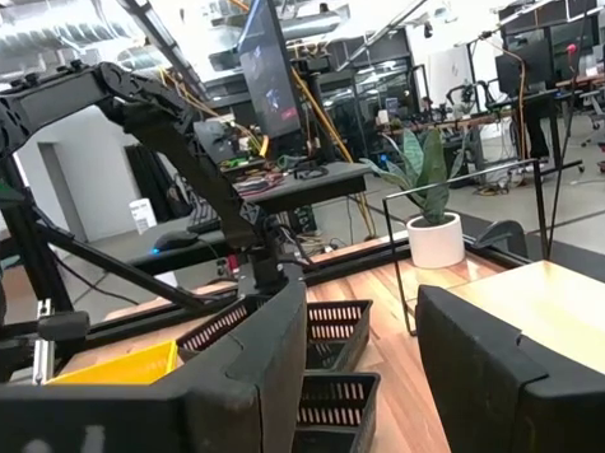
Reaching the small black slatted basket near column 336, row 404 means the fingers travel 0.3cm to the left, 24.3cm down and 21.5cm forward.
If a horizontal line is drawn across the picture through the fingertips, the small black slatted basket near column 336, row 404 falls below it.
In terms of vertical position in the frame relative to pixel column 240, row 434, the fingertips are further up.
